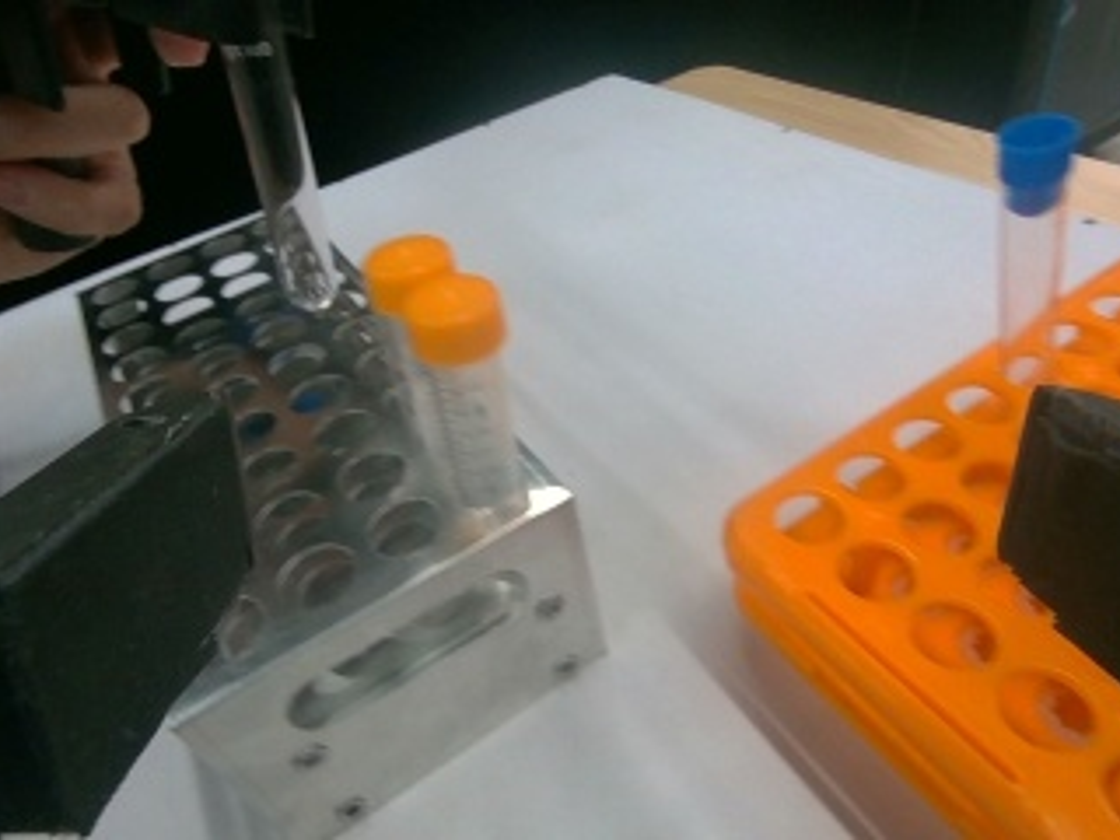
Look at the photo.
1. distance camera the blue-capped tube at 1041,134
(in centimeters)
17.5 centimeters
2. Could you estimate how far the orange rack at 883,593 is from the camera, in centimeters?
18.7 centimeters
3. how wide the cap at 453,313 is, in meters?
0.019 meters
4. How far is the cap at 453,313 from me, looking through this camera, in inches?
6.2 inches
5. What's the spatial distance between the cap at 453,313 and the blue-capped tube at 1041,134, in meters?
0.141 meters
